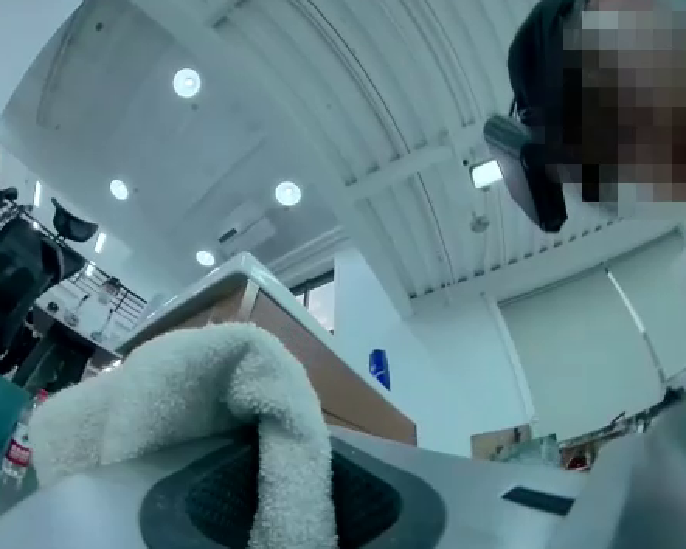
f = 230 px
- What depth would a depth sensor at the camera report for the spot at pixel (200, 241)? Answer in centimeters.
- 639 cm
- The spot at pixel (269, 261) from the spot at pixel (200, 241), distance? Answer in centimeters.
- 228 cm
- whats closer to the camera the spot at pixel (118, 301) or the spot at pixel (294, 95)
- the spot at pixel (294, 95)
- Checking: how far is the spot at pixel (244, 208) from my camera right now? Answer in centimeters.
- 553 cm
